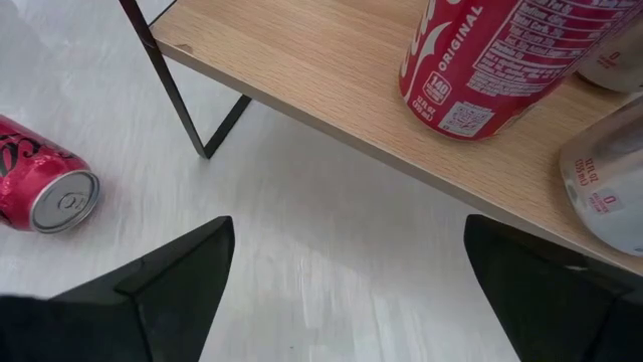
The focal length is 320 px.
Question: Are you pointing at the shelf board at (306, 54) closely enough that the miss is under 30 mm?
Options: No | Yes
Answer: No

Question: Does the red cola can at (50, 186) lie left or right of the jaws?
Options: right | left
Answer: left

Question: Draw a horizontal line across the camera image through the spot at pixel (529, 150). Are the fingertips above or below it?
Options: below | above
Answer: below

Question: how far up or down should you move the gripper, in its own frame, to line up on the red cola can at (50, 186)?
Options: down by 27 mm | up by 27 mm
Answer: down by 27 mm

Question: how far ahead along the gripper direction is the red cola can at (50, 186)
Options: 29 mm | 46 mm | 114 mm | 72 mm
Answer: 114 mm

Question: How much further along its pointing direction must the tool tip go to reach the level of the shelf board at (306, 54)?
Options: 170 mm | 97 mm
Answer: 97 mm

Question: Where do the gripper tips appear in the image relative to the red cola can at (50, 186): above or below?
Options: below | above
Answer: below

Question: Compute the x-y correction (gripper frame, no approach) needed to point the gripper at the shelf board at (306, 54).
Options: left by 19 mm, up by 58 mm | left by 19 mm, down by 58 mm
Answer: left by 19 mm, up by 58 mm

